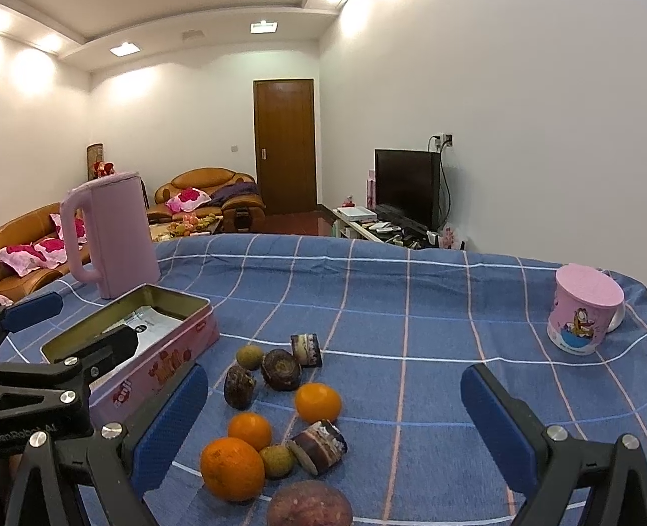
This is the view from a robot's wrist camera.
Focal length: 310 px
Operator: If I'm looking through this camera, how far away is the surface at (332, 508) (metres)? Just the number.
Robot: 0.13
Operator: Is the surface at (376, 31) less than 1 meter out from the lens? (yes/no)
Robot: No.
Operator: As seen in the photo, which lies farther from the camera: the surface at (502, 192) or the surface at (128, 119)?
Robot: surface at (128, 119)
